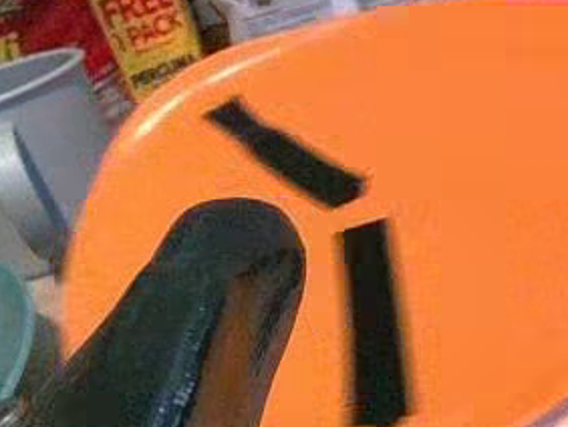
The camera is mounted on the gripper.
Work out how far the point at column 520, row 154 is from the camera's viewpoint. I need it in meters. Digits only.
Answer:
0.259
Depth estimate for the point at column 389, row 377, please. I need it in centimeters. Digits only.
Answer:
21.0
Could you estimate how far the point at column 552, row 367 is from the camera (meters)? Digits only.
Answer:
0.193
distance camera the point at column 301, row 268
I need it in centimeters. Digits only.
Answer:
10.5
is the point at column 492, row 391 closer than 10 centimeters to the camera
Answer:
No
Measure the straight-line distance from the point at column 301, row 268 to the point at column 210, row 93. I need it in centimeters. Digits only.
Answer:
28.1
